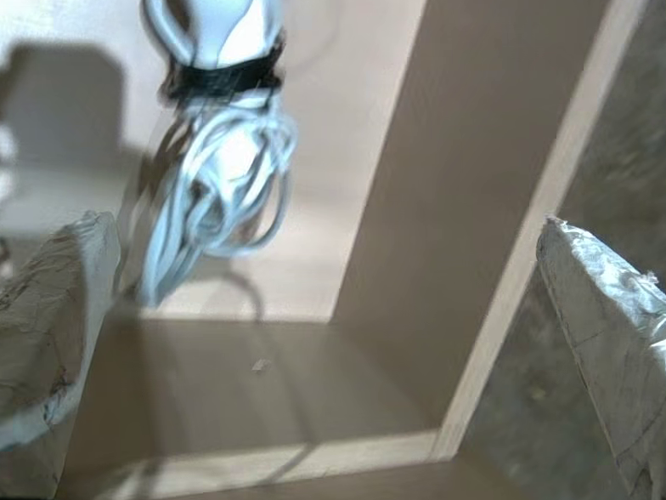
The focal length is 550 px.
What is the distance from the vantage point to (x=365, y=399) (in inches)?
11.90

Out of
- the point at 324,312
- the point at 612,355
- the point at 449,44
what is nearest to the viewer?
the point at 612,355

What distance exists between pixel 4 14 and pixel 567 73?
244 millimetres

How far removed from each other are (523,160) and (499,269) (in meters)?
0.052

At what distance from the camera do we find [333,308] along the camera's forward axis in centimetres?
38.1

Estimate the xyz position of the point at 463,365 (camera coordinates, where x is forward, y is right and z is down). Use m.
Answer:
(0.280, 0.065, 0.058)

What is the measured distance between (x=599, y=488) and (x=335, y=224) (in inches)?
8.90

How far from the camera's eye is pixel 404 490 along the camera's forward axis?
10.54 inches

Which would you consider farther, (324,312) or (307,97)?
(324,312)

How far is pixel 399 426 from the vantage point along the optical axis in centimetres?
28.7

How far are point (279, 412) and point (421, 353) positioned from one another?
8.7 centimetres

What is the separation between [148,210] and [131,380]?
3.62 inches

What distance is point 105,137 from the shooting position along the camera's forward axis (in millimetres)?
268

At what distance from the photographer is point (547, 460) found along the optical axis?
1.212ft

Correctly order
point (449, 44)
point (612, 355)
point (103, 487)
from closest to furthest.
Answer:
point (612, 355)
point (103, 487)
point (449, 44)

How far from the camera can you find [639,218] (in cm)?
33.6

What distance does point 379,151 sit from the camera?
34.9 centimetres

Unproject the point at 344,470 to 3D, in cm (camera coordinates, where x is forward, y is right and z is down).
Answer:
(26.5, 0.5, 10.7)

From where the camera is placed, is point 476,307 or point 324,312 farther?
point 324,312

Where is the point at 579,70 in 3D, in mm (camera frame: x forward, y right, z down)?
(240, 102, -75)

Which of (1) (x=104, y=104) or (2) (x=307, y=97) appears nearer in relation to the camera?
(1) (x=104, y=104)

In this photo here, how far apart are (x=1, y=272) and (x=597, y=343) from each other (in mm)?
276

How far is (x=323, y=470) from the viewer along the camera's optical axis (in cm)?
25.8
